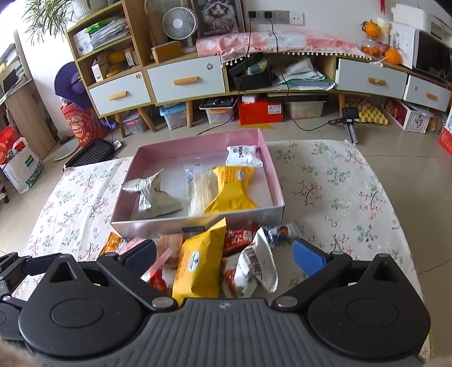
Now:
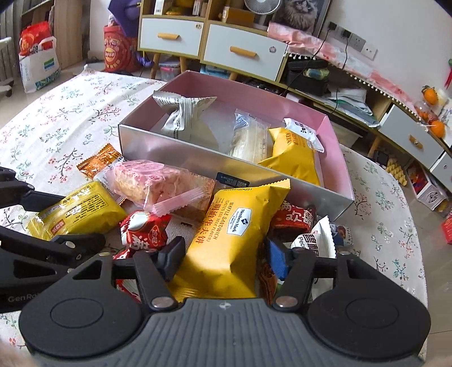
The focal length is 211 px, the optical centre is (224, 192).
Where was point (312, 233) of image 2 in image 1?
[251, 246]
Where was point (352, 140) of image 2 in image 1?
[319, 107]
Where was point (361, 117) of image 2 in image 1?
[315, 86]
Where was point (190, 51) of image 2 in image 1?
[143, 100]
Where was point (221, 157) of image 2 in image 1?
[179, 219]
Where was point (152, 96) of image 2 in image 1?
[122, 189]
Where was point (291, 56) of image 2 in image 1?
[228, 64]
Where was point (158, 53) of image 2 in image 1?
[117, 113]
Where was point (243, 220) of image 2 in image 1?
[195, 260]
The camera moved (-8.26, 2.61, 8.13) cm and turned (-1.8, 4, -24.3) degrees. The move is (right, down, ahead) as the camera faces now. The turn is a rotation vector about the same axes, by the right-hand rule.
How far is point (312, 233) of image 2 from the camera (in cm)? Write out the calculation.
Match in image 1: (251, 246)
Lens distortion: too large to triangulate
Depth: about 15.8 cm
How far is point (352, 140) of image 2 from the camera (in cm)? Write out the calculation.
Match in image 1: (319, 107)
Lens distortion: too large to triangulate
Depth: about 92.7 cm
